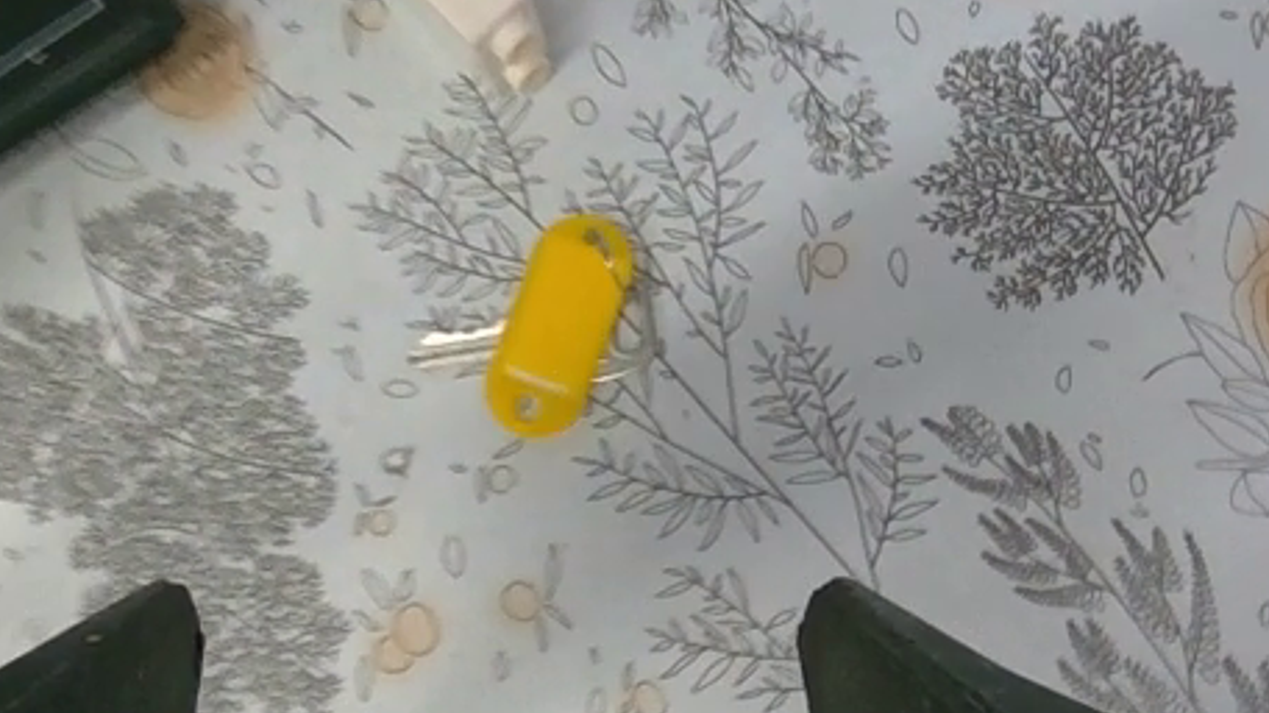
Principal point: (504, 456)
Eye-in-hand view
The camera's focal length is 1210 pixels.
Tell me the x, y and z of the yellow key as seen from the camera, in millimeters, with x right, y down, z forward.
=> [16, -40, 255]
